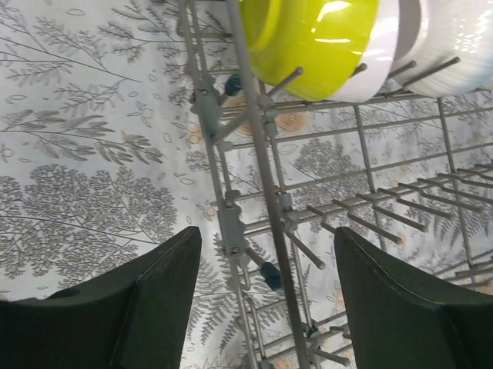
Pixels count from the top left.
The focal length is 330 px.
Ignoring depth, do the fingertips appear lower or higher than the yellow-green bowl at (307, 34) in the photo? The fingertips are lower in the photo.
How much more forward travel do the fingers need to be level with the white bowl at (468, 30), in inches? Around 5.8 in forward.
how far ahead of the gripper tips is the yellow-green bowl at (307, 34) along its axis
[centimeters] Estimated 10.0 cm.
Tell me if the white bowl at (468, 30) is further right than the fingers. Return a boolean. True
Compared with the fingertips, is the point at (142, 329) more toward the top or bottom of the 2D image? The point at (142, 329) is nearer the bottom of the 2D image than the fingertips.
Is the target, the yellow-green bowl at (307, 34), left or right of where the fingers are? That's right.
